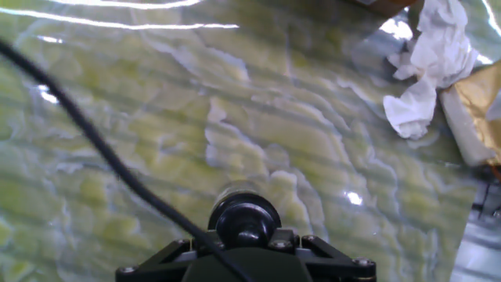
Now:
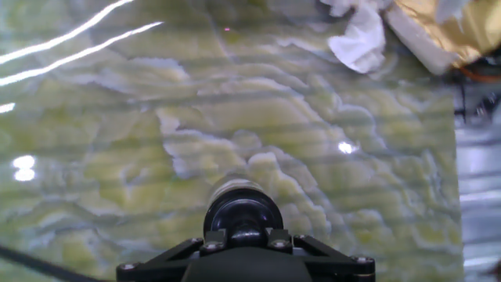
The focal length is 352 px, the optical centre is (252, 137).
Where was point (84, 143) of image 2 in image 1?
[140, 101]
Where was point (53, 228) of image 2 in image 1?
[83, 161]
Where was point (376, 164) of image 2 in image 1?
[383, 224]
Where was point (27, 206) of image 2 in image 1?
[70, 134]
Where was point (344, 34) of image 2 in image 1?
[399, 96]
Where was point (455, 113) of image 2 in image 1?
[473, 206]
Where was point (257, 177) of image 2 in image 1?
[273, 191]
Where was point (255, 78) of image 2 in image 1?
[306, 104]
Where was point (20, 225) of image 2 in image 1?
[57, 148]
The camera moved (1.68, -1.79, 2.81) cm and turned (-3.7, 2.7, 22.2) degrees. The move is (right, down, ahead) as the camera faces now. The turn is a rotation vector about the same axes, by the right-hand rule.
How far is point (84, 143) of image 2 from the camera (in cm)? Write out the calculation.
Match in image 1: (140, 101)
Lens distortion: small
Corrected for the turn = (140, 101) rotated by (3.7, -2.7, -22.2) degrees = (111, 127)
Parallax in x = 111 - 84 = 27 px
Pixels from centre = 111 - 252 = -141 px
Depth = (focal length * move right - pixels from centre * move ahead) / parallax = (352 * 1.68 - (-141) * 2.81) / 27 = (591.36 - (-396.21)) / 27 = 987.57 / 27 = 36.6 cm
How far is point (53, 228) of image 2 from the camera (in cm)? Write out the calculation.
Match in image 1: (83, 161)
Lens distortion: small
Corrected for the turn = (83, 161) rotated by (3.7, -2.7, -22.2) degrees = (82, 205)
Parallax in x = 82 - 53 = 29 px
Pixels from centre = 82 - 252 = -170 px
Depth = (focal length * move right - pixels from centre * move ahead) / parallax = (352 * 1.68 - (-170) * 2.81) / 29 = (591.36 - (-477.7)) / 29 = 1069.06 / 29 = 36.9 cm
